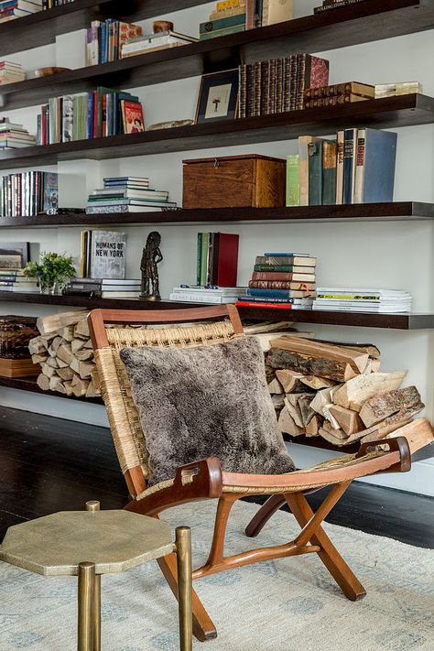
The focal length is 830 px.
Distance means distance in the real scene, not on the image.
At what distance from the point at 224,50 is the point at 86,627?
2.88 meters

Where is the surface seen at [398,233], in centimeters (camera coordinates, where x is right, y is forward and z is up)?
(74, 341, 38)

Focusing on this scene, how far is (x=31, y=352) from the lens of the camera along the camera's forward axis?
4.44 m

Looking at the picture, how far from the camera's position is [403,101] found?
9.90 ft

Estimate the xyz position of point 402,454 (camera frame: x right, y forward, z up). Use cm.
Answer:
(49, 221, -34)

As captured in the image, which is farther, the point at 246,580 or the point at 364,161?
the point at 364,161

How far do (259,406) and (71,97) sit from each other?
2.69 meters

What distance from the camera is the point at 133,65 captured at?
13.1 feet

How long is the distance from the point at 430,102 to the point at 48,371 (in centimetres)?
234

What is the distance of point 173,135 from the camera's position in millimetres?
3838

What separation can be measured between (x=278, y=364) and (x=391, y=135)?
3.35 ft

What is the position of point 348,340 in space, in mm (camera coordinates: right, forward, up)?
(568, 3596, -63)

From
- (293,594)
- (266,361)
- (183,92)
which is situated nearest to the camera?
(293,594)

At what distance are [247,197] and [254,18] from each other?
76cm

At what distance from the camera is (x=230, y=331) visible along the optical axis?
106 inches

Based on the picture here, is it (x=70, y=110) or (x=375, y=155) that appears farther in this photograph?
(x=70, y=110)

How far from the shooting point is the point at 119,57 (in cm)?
423

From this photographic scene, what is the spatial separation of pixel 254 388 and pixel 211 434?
225 millimetres

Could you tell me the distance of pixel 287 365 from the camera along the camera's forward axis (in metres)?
3.43

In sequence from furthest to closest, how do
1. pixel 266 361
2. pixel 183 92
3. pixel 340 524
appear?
1. pixel 183 92
2. pixel 266 361
3. pixel 340 524

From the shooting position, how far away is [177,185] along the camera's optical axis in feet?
14.0

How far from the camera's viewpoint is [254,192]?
355cm
